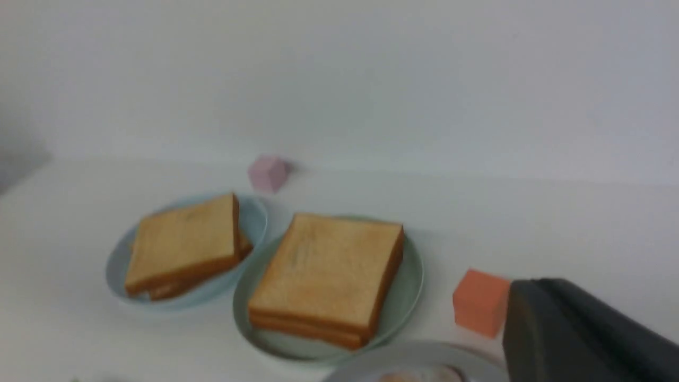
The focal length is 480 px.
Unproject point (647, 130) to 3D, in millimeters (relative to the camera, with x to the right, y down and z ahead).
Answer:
(298, -70, 483)

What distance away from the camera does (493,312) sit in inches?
15.00

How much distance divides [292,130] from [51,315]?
355 mm

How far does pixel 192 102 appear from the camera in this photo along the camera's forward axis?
2.223ft

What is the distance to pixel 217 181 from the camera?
2.315ft

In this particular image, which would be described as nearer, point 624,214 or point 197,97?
point 624,214

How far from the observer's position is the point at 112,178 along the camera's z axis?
77.7cm

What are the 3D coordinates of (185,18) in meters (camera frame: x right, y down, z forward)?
(-0.202, -0.223, 0.596)

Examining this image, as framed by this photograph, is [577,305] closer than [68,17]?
Yes

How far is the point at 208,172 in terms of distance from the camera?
728 mm

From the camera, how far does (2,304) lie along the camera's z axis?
1.866 ft

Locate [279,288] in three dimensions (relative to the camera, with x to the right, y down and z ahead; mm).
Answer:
(-63, 80, 433)

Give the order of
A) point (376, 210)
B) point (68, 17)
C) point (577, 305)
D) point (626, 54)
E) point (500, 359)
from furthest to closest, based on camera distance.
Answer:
1. point (68, 17)
2. point (376, 210)
3. point (626, 54)
4. point (500, 359)
5. point (577, 305)

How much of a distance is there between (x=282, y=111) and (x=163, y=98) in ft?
0.63

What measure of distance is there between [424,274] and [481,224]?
0.306 feet

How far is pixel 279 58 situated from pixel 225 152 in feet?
0.64

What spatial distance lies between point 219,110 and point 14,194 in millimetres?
411

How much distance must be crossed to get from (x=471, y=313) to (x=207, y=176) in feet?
1.54

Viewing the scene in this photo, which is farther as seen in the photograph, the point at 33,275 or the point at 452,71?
the point at 33,275

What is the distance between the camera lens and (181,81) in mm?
662

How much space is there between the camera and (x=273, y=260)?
0.46 meters

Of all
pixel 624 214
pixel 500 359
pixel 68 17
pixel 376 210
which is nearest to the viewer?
pixel 500 359

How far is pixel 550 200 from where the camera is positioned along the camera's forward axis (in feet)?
1.73
